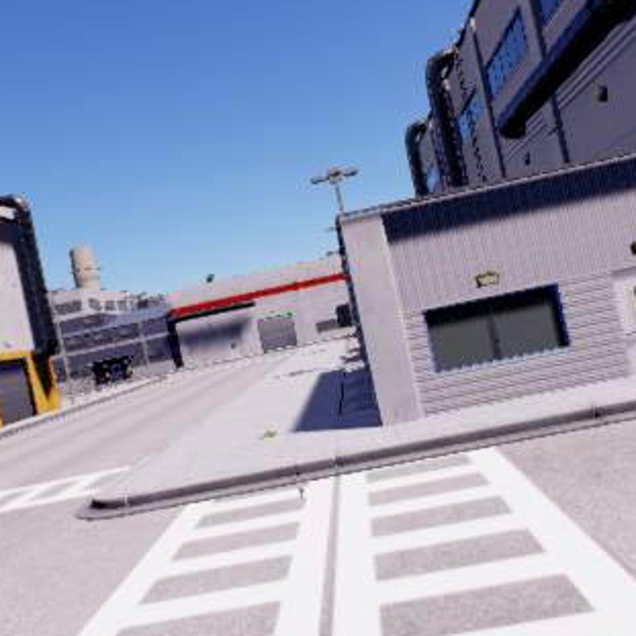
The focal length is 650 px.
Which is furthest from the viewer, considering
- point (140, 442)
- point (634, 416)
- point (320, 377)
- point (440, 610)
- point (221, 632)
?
point (320, 377)

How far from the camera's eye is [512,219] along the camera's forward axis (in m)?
15.1

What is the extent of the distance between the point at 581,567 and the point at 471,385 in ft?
28.3

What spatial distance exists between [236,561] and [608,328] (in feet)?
33.8

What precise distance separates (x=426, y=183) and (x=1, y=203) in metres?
32.5

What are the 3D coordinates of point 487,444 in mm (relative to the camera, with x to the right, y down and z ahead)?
(3134, 2364, 12251)

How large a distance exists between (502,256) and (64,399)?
2570 inches

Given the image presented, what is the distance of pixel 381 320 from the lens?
1501 centimetres

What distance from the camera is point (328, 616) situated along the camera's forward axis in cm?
661

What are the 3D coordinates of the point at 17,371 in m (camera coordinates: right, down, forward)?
(-22.11, 3.93, 47.24)

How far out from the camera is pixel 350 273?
15035mm

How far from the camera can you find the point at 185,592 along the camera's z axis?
316 inches

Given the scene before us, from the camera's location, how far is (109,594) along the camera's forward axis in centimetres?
848

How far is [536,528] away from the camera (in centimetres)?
786

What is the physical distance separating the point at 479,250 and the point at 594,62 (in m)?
8.35

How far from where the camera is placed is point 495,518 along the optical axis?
847 cm

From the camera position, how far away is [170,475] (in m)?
14.4

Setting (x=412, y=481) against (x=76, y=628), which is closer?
(x=76, y=628)

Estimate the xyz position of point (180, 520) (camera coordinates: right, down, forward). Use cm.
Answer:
(-243, 358, 1144)

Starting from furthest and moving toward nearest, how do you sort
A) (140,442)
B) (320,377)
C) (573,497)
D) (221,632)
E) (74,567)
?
(320,377), (140,442), (74,567), (573,497), (221,632)

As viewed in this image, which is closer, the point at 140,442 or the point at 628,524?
the point at 628,524

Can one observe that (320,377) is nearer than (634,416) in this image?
No

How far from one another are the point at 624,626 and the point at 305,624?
2911 mm
